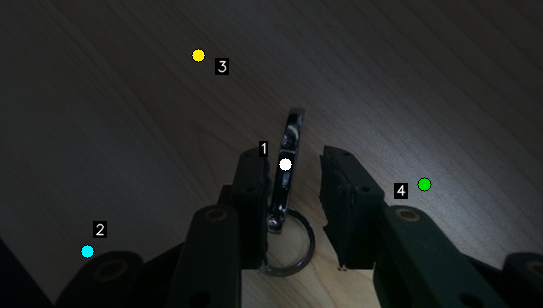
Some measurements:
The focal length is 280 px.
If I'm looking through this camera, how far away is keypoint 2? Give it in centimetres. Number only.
12.3
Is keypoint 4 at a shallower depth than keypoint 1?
No.
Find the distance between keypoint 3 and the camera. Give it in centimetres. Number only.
12.3
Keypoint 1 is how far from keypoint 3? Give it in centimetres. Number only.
7.0
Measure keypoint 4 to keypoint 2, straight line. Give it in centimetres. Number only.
14.8
